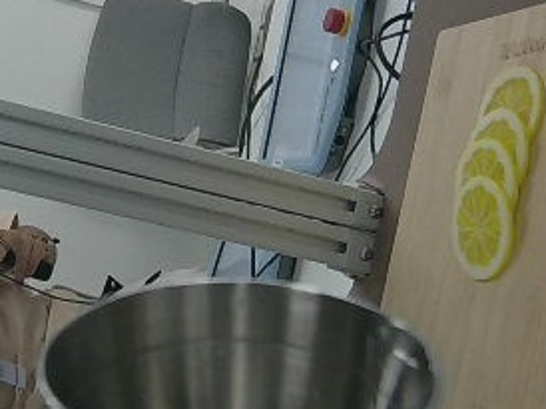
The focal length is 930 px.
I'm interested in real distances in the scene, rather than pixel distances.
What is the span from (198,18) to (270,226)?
75.88 inches

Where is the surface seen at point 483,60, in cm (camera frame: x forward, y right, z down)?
(60.7, 13.2, -9.2)

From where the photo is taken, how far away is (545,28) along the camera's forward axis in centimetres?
55.2

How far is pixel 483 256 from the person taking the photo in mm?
553

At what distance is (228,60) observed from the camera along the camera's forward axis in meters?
2.479

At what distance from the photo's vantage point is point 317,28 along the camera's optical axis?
3.790ft

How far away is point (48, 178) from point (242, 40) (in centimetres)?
193.3

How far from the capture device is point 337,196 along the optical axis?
703mm

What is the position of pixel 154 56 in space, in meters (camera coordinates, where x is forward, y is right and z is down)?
(2.507, -0.323, -0.404)

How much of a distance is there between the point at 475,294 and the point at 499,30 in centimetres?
16.6

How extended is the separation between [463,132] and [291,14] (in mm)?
690

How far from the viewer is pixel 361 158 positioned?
102.3 cm

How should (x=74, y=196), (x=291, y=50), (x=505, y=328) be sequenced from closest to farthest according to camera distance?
1. (x=505, y=328)
2. (x=74, y=196)
3. (x=291, y=50)

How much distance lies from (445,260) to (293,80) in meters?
0.633

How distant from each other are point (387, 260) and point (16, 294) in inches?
50.30

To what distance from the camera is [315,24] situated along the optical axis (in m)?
1.167

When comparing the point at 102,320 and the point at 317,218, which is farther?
the point at 317,218

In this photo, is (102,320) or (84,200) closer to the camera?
(102,320)

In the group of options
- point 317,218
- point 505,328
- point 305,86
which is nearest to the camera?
point 505,328

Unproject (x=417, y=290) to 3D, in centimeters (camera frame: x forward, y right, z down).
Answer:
(61.9, 9.2, 5.5)

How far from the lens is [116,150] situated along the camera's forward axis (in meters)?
0.648

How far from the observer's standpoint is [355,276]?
28.14 inches
